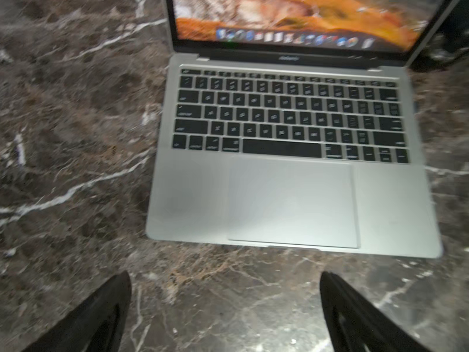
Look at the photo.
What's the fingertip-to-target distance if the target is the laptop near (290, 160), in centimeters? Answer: 16.2 centimeters.
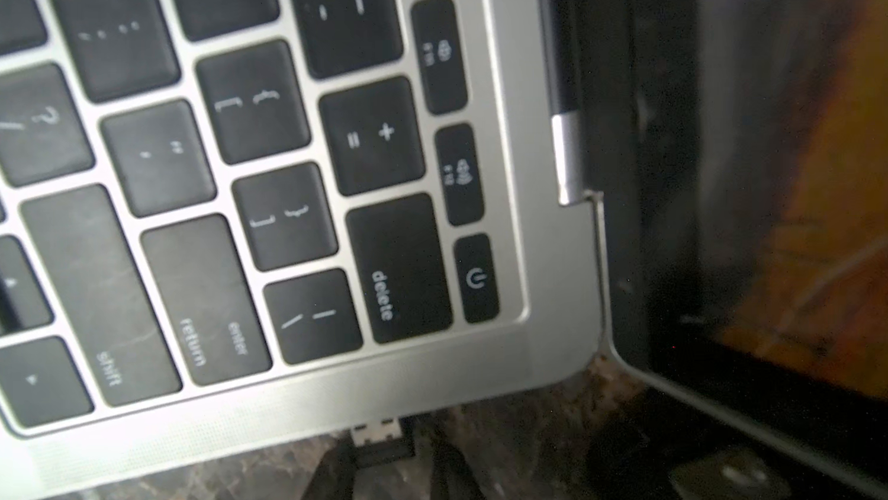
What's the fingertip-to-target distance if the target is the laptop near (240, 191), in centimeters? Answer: 6.8 centimeters.
